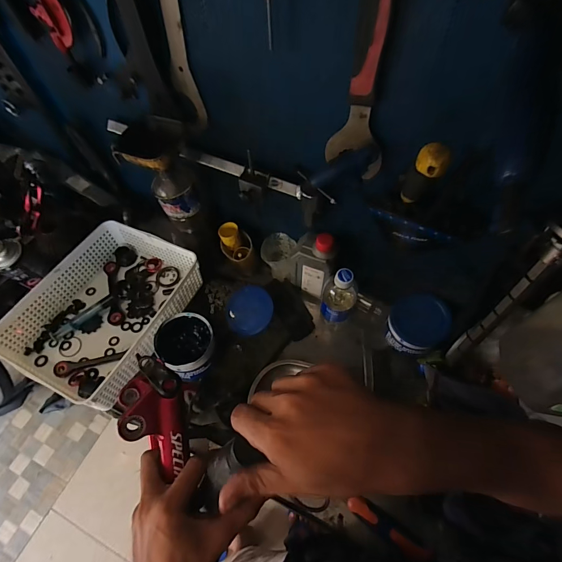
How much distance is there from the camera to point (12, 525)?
122.2cm

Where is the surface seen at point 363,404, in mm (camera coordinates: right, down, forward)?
(60, 91, 237)

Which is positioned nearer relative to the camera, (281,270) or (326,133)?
(326,133)

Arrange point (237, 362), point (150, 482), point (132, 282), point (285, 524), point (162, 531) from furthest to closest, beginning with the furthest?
1. point (285, 524)
2. point (132, 282)
3. point (237, 362)
4. point (150, 482)
5. point (162, 531)

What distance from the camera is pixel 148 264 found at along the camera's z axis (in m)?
0.756

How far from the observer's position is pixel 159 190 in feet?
1.935

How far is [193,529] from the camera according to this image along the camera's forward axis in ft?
0.942

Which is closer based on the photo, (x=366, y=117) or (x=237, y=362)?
(x=366, y=117)

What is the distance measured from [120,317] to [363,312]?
494mm

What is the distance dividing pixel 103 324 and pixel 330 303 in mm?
452

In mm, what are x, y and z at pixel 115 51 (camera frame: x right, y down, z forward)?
(-229, -315, 501)

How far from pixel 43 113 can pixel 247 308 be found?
562mm

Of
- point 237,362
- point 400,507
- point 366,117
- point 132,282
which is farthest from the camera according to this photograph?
point 132,282

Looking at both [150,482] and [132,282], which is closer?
[150,482]

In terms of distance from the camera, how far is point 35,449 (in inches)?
53.71

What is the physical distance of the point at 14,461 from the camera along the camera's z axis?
53.00 inches

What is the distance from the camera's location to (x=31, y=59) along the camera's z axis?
59.5cm

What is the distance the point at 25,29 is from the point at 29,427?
1.520 m

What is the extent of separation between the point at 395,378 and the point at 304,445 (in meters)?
0.443

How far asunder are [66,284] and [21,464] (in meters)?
1.183

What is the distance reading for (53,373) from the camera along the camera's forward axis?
2.030ft

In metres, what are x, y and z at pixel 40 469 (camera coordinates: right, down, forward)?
(-0.985, 0.781, 1.327)

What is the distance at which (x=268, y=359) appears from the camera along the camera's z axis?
65.4cm
